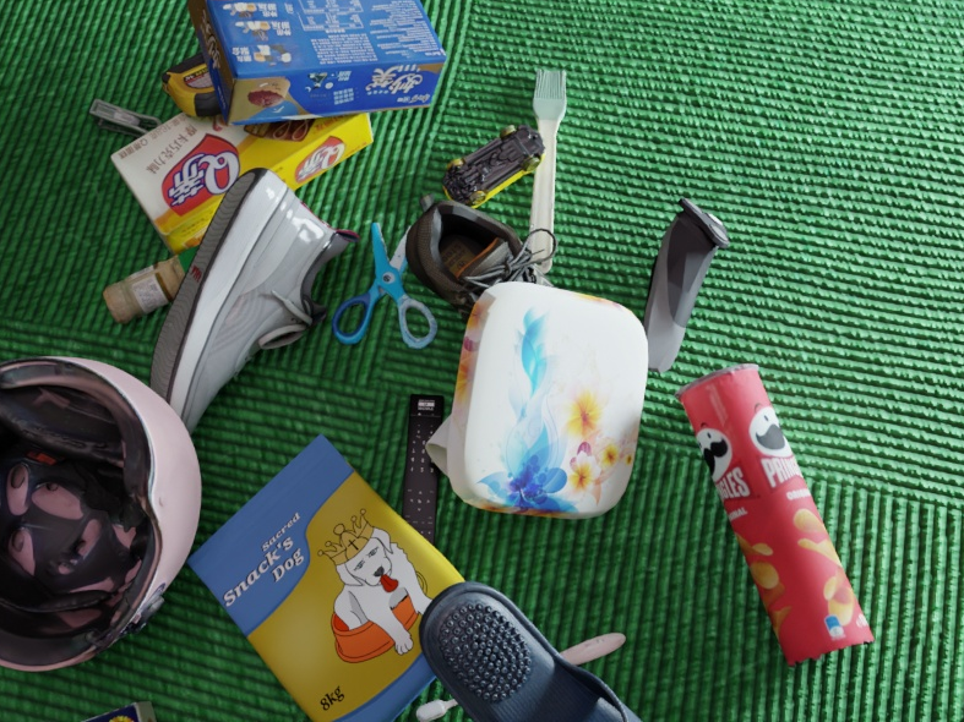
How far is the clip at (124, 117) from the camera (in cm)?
112.9
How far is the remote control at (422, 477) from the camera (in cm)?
98.2
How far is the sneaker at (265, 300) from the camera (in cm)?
101.5
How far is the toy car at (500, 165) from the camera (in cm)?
107.3
